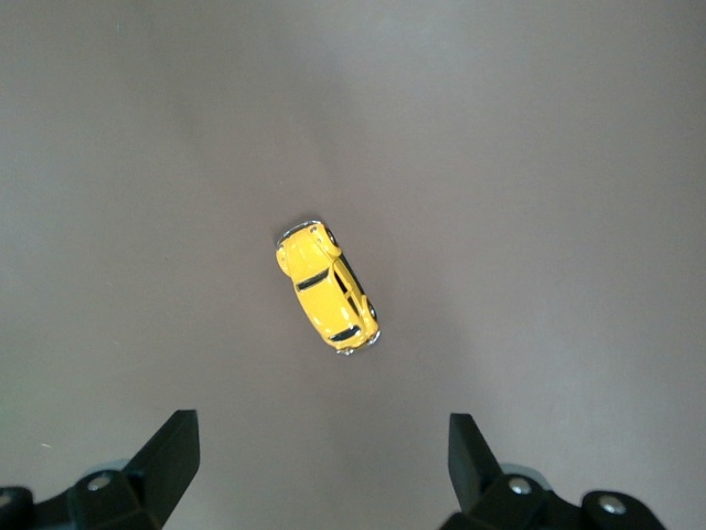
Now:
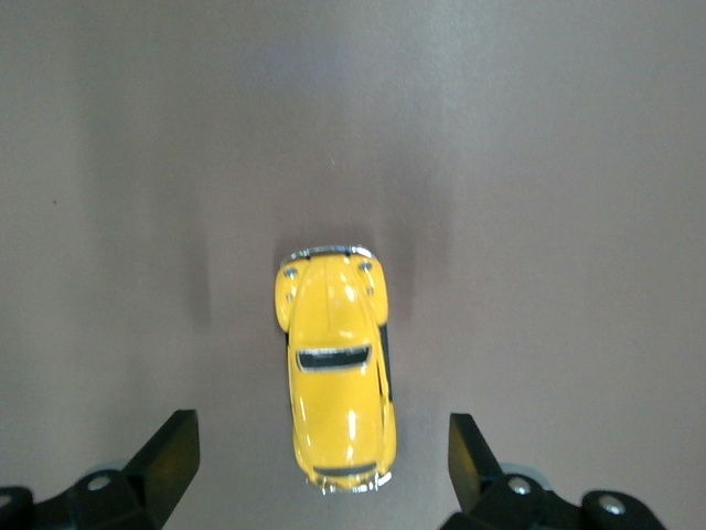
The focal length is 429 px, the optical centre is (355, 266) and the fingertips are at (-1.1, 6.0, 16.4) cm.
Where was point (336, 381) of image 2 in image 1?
[318, 290]
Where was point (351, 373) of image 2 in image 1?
[323, 283]
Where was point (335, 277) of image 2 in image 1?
[300, 240]
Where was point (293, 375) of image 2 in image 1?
[300, 296]
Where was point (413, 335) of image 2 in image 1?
[363, 254]
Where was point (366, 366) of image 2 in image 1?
[329, 277]
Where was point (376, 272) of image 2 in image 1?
[320, 229]
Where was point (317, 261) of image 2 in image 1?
[291, 236]
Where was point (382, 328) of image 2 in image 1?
[340, 257]
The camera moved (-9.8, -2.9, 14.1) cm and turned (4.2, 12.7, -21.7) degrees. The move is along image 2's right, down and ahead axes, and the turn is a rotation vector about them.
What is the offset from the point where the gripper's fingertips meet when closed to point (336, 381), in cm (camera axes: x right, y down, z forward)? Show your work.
Match in image 1: (318, 290)
Lens distortion: small
With the camera's turn undone = (318, 290) rotated by (-4.2, -12.7, 21.7) degrees = (208, 288)
Parallax in x = 208 − 336 = -128 px
Pixels from centre = 208 − 355 = -147 px
Depth = (focal length × move right − pixels from centre × move ahead) ÷ parallax = (429 × (-9.8) − (-147) × 14.1) ÷ (-128) = (-4204.2 − (-2072.7)) ÷ (-128) = -2131.5 ÷ (-128) = 16.7 cm
Right of the camera = (x − centre x) × depth ÷ focal length = (336 − 355) × 16.7 ÷ 429 = -0.7 cm
Down from the camera = (y − centre y) × depth ÷ focal length = (381 − 266) × 16.7 ÷ 429 = 4.5 cm
From the fingertips = (right, down, depth) − fingertips = (-0.7, 4.5, 16.7) − (-1.1, 6.0, 16.4) = (0.4, -1.5, 0.3) cm
Between the fingers? maybe
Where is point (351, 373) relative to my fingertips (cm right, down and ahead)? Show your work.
Match in image 1: (323, 283)
Lens distortion: small
With the camera's turn undone = (323, 283) rotated by (-4.2, -12.7, 21.7) degrees = (216, 283)
Parallax in x = 216 − 351 = -135 px
Pixels from centre = 216 − 355 = -139 px
Depth = (focal length × move right − pixels from centre × move ahead) ÷ parallax = (429 × (-9.8) − (-139) × 14.1) ÷ (-135) = (-4204.2 − (-1959.9)) ÷ (-135) = -2244.3 ÷ (-135) = 16.6 cm
Right of the camera = (x − centre x) × depth ÷ focal length = (351 − 355) × 16.6 ÷ 429 = -0.2 cm
Down from the camera = (y − centre y) × depth ÷ focal length = (373 − 266) × 16.6 ÷ 429 = 4.1 cm
From the fingertips = (right, down, depth) − fingertips = (-0.2, 4.1, 16.6) − (-1.1, 6.0, 16.4) = (0.9, -1.9, 0.2) cm
Between the fingers? maybe
